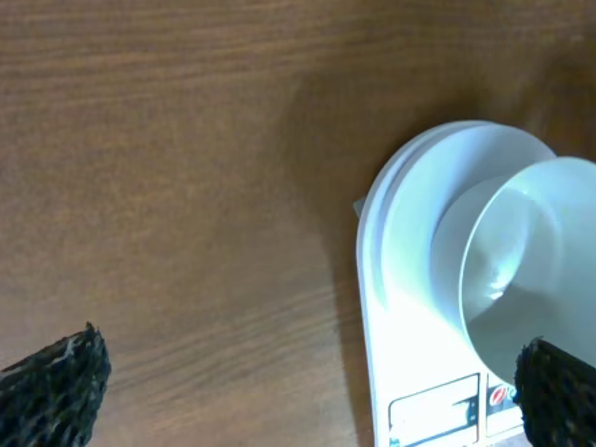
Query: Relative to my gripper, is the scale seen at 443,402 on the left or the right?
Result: That's right.
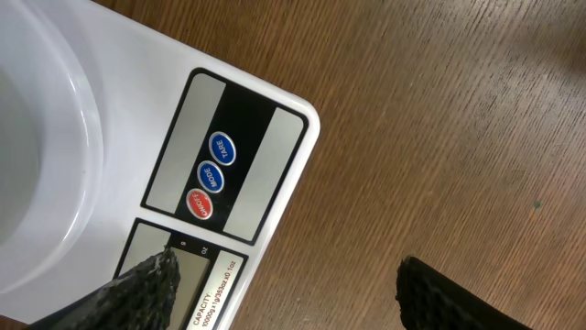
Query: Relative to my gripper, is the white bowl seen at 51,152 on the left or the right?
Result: That's left.
